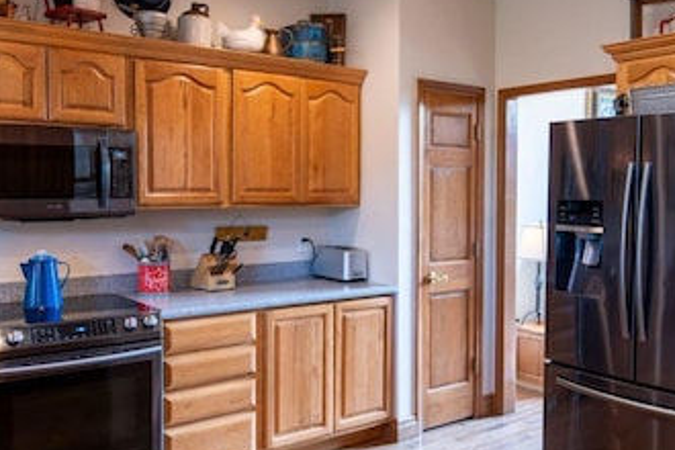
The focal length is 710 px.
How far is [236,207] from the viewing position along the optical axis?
3.84 m

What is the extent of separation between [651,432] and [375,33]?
2.51 meters

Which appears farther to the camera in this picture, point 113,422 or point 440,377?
point 440,377

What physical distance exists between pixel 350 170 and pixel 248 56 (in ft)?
2.93

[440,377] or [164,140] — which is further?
[440,377]

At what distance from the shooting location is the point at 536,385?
5229 millimetres

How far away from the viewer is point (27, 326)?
2756 mm

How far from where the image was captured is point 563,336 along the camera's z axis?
3.10 meters

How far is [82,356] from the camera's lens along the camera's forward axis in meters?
2.88

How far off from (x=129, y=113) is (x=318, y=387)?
1.67 m

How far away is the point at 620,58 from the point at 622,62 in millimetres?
23

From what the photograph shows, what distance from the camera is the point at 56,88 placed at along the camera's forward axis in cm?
310

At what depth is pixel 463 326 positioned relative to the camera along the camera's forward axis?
173 inches

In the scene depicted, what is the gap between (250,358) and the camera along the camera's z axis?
3445 millimetres

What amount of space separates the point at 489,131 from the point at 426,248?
87 cm

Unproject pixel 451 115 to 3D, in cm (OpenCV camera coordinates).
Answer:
(68, -66, 423)

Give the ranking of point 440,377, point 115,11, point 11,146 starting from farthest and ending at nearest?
point 440,377, point 115,11, point 11,146

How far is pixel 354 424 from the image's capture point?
3868 mm

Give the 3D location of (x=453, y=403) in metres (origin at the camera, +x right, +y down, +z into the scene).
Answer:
(0.71, 1.09, 4.37)

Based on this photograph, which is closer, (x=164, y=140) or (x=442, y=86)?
(x=164, y=140)

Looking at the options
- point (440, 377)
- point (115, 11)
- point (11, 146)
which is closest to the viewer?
point (11, 146)

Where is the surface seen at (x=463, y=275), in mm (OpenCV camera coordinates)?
(773, 306, 4357)

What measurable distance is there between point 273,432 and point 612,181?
78.8 inches
